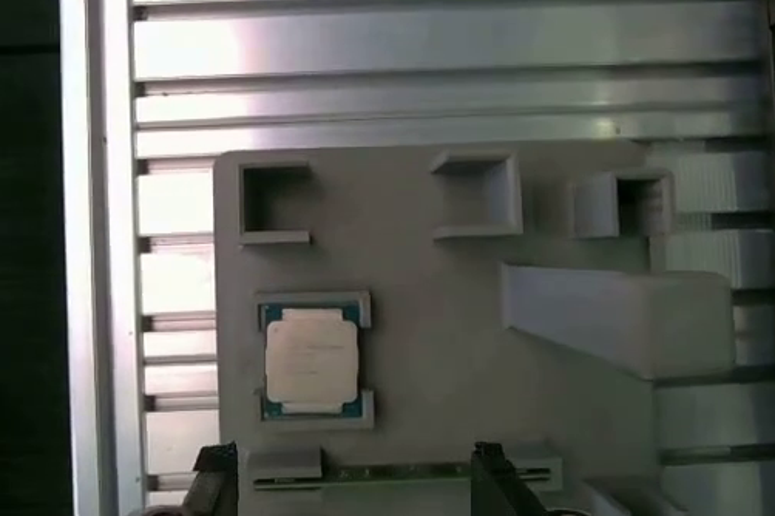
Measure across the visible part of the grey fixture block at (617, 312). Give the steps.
Actual size ≈ 2.7 cm
Opposite edges: (616, 367), (619, 273)
Size in pixels = sqrt((619 - 616)^2 + (367 - 273)^2) = 94 px
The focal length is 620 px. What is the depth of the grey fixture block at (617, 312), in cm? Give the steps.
Distance from the camera = focal length * actual size / size in pixels = 620 * 2.7 / 94 = 17.8 cm
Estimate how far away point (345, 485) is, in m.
0.300
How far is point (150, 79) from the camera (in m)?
0.315
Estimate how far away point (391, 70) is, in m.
0.316
